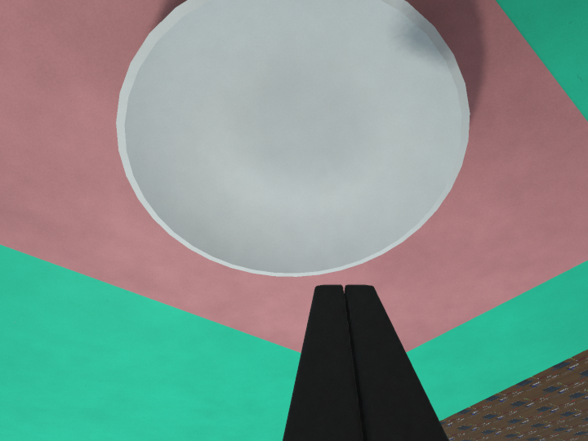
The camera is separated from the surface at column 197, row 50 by 5.1 in.
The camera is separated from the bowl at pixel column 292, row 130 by 6.4 in.
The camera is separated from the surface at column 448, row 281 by 9.8 in.
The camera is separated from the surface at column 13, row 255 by 8.6 in.
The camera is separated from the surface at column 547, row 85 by 6.1 in.
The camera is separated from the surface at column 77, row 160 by 6.9 in.
